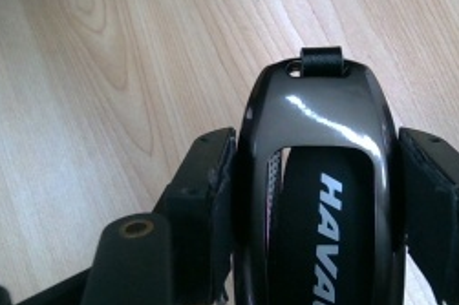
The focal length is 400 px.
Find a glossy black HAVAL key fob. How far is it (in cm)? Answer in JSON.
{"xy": [319, 251], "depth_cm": 8.2}
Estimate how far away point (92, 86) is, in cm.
21.9
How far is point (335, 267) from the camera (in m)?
0.082
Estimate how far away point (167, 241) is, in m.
0.063
